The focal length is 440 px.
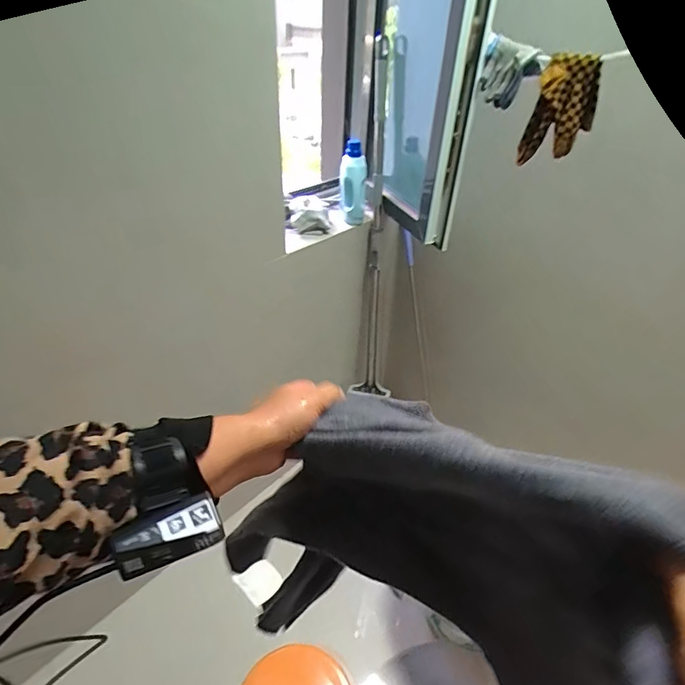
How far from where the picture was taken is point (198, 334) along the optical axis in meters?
1.279

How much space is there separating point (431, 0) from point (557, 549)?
1.155 meters

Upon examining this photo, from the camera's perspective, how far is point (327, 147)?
161.4cm

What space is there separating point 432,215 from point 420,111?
0.327 m

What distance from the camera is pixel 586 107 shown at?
0.782m

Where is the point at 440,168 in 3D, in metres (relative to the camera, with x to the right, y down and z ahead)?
(0.225, -0.399, 1.011)

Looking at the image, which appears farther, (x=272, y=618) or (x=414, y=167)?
(x=414, y=167)

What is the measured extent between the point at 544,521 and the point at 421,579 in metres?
0.134

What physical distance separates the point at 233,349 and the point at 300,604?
99.7cm

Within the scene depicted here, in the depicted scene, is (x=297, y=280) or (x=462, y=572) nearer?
(x=462, y=572)

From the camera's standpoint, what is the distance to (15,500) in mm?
269

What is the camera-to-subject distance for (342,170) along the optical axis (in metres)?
1.235

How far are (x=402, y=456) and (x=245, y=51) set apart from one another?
0.505 metres

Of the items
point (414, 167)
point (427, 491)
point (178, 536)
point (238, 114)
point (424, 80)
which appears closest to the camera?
point (178, 536)

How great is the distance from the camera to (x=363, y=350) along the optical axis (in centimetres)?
158.6

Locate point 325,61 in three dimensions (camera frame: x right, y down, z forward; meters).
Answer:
(-0.051, -0.857, 1.348)

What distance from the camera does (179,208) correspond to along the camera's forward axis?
2.484ft

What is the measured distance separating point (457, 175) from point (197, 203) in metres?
0.594

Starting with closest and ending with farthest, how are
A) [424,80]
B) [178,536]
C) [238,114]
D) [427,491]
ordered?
[178,536], [427,491], [238,114], [424,80]

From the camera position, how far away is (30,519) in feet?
0.885

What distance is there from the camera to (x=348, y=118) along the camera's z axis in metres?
1.360

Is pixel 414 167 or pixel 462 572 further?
pixel 414 167

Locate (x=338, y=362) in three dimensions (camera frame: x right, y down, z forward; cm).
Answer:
(-1.4, 7.5, 162.3)
